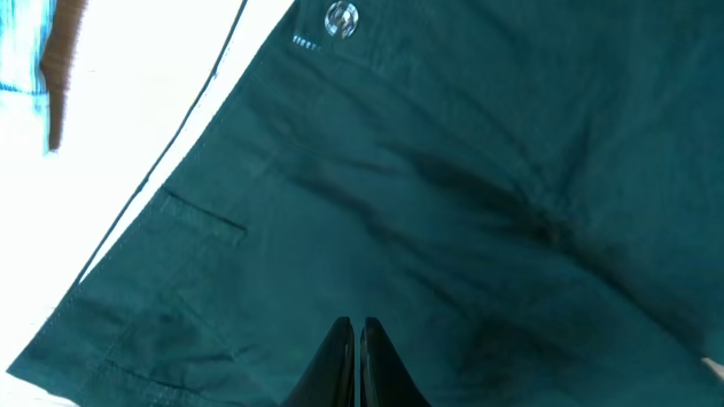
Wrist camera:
**need distance the surface at (154, 180) to the dark cloth seen at (453, 169)
In centimeters, please. Leave out the unit.**
17

**Distance of the surface at (339, 186) from the lens? In centimeters, please. Leave out the unit.**
21

**Check whether the camera can see a metal button. Reply YES or NO.**
YES.

**how far away is the surface at (461, 319) from the camera in this shot
In centimeters, please. Leave out the unit.**
23

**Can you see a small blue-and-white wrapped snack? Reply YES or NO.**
NO.

